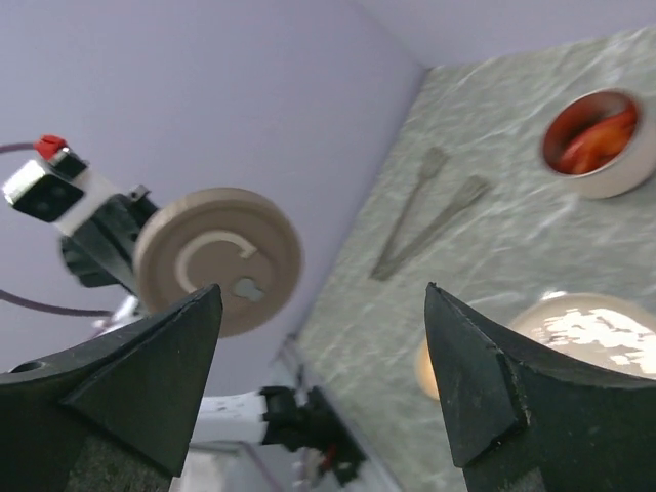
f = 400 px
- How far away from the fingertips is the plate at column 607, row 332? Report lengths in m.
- Looks like 0.402 metres.
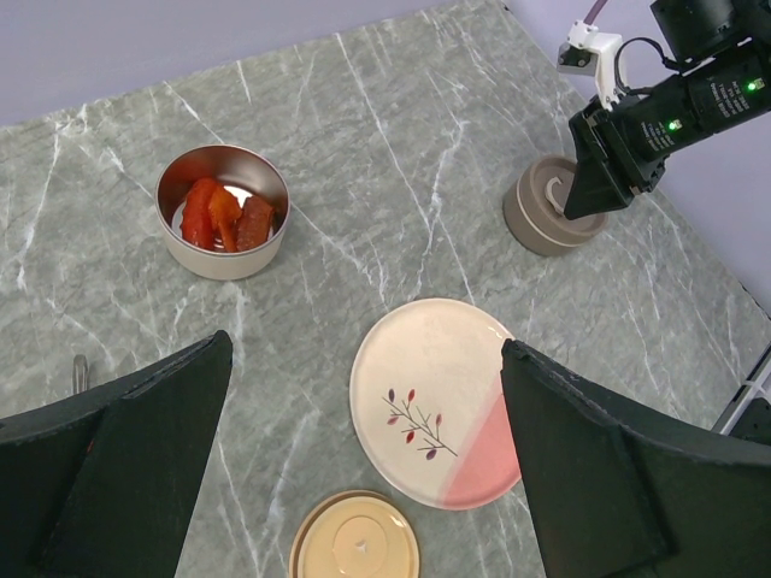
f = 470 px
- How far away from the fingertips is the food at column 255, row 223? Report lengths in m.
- Looks like 0.341 metres.
